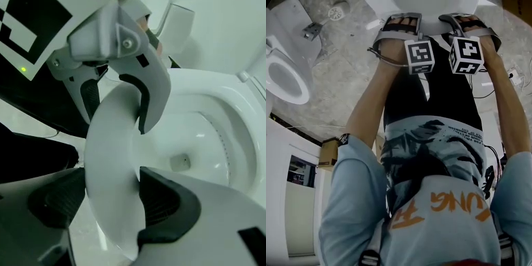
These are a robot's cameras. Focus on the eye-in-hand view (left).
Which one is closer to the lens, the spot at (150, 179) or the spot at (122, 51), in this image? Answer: The spot at (122, 51).
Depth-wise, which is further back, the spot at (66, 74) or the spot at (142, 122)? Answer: The spot at (142, 122).
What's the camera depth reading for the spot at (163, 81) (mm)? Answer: 85 mm.
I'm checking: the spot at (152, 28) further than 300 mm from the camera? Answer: Yes.
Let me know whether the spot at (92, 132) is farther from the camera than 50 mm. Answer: Yes.
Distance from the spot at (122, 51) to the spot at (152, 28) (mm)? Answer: 695 mm.
